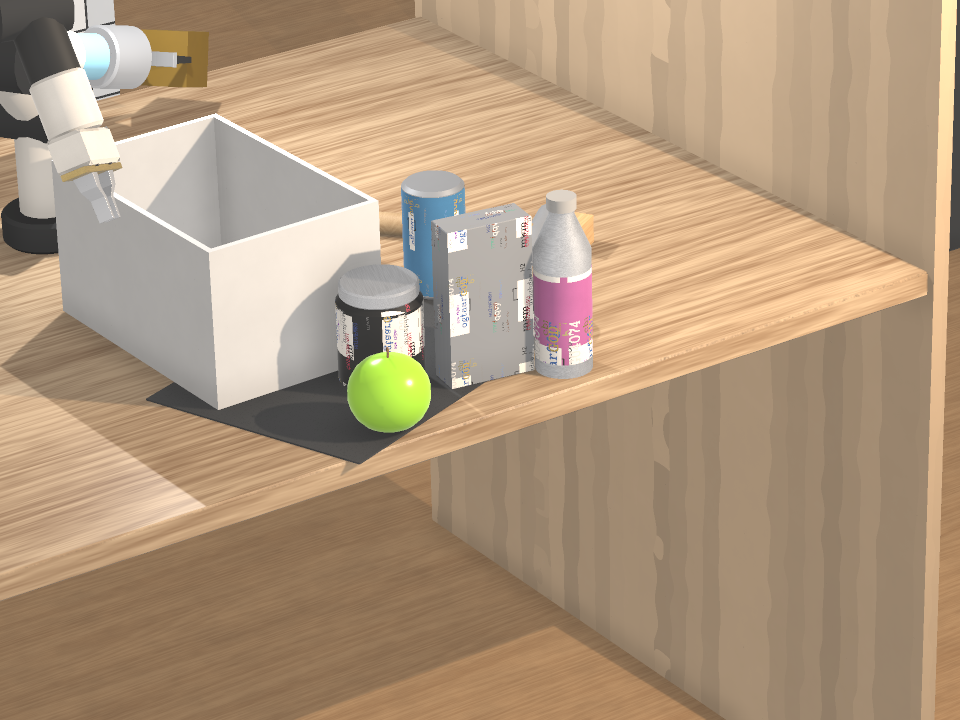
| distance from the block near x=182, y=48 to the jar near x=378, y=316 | 0.72 m |
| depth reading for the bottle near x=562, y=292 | 3.78 m |
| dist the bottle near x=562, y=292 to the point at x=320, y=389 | 0.26 m |
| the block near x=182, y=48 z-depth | 4.35 m |
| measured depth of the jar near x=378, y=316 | 3.75 m |
